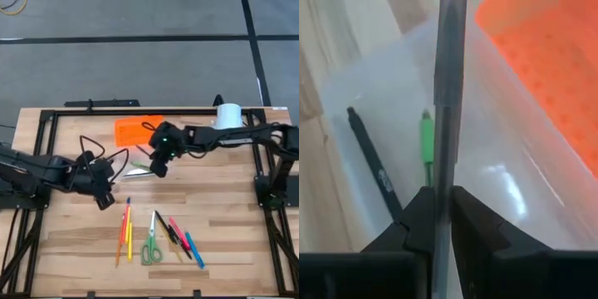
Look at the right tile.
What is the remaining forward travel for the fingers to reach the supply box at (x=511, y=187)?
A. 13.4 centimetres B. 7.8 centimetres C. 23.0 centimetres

B

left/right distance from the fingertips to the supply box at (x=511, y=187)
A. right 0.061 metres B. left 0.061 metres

A

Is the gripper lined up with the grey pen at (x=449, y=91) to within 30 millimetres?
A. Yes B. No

B

